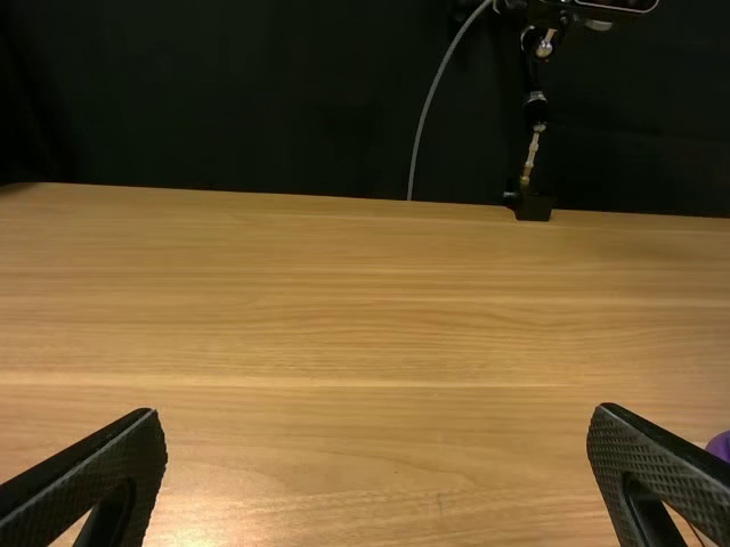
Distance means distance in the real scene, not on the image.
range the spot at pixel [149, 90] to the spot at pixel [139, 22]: 3.2 in
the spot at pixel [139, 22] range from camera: 22.0 in
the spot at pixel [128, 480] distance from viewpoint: 2.7 in
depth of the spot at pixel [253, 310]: 14.7 in
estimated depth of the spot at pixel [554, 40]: 19.1 in
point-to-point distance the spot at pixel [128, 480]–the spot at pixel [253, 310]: 12.2 in
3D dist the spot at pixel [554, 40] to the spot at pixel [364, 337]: 15.4 in
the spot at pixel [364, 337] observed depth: 13.9 in
